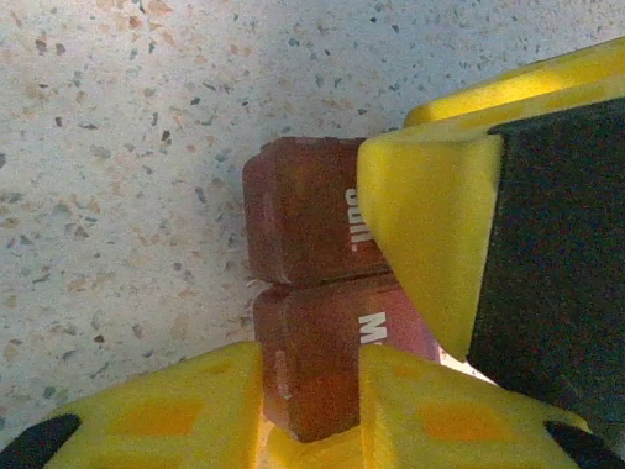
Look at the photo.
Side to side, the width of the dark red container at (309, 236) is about 23 millimeters.
